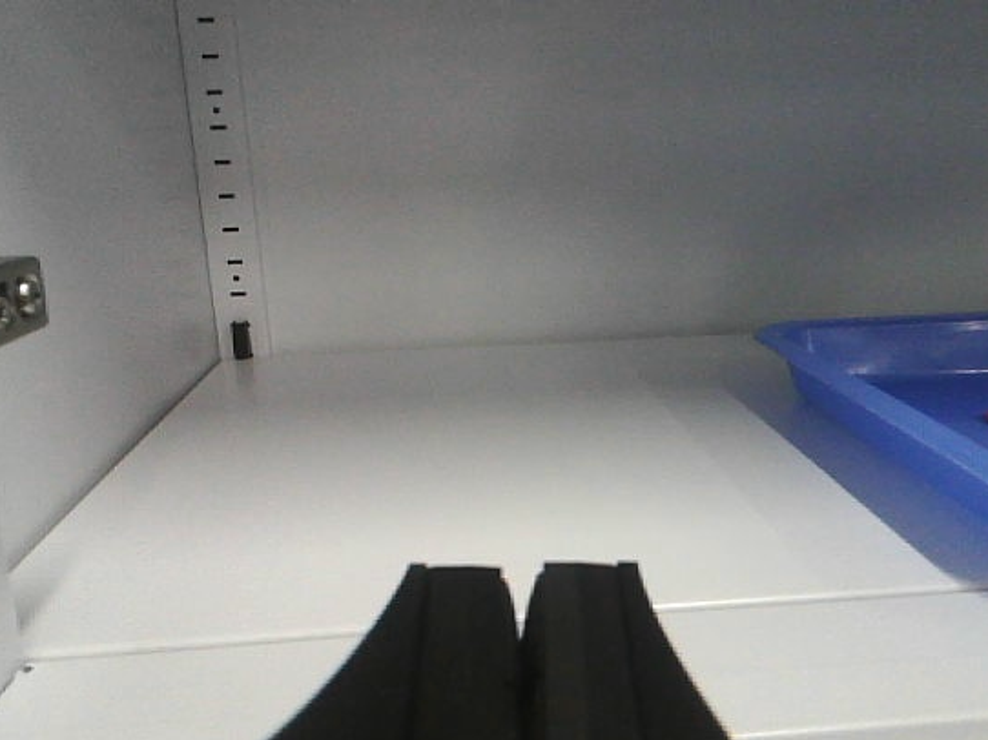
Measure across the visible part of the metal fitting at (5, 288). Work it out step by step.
Physical size ~ 1.8 cm
Endpoints: (5, 257), (5, 343)
Size in the image = 343 - 257 = 86 px
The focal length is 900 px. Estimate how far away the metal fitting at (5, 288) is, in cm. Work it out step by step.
Distance from the camera = focal length * physical size / size in the image = 900 * 1.8 / 86 = 18.8 cm
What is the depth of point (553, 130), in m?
0.56
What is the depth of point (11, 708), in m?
0.21
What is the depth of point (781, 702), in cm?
20.8
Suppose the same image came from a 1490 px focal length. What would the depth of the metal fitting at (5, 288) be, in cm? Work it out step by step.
Distance from the camera = focal length * physical size / size in the image = 1490 * 1.8 / 86 = 31.2 cm
